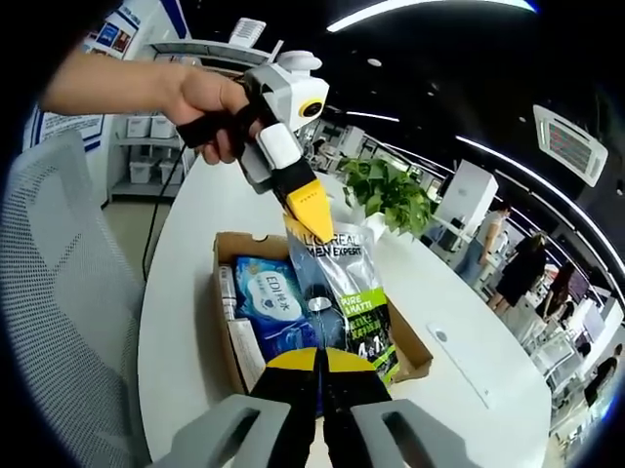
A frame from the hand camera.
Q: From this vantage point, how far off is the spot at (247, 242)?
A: 33.5 centimetres
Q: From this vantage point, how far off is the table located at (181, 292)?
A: 27.5 centimetres
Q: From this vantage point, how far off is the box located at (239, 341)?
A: 19.2 centimetres
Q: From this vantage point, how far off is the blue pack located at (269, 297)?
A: 30.6 centimetres
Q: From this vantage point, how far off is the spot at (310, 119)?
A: 18.7 centimetres
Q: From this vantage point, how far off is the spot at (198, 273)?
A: 32.7 centimetres
